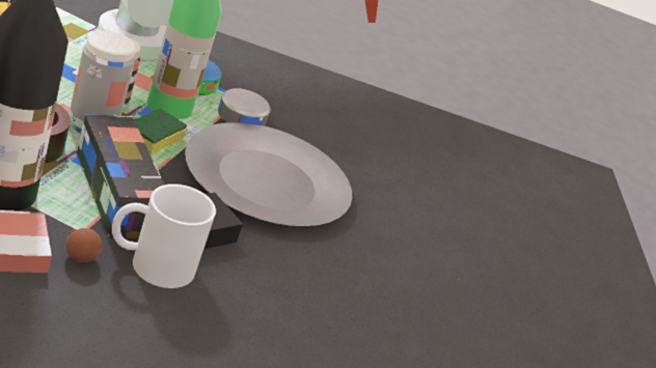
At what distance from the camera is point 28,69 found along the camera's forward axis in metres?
1.081

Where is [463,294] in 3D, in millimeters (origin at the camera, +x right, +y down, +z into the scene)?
(202, 165, 1375)

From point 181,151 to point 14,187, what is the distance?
32.0 cm

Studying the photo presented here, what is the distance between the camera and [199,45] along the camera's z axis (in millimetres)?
1446

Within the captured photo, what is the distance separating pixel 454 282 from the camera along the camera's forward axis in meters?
1.394

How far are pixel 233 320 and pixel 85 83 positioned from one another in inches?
16.91

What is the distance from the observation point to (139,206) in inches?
44.93

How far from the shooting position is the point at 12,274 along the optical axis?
43.43 inches

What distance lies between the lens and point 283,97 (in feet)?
5.583

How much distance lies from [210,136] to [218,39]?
39.1 centimetres

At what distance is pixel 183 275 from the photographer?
3.840ft

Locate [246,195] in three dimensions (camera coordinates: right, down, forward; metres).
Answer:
(-0.122, 0.017, 1.394)

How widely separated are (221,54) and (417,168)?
0.436m

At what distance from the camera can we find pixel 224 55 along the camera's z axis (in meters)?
1.763
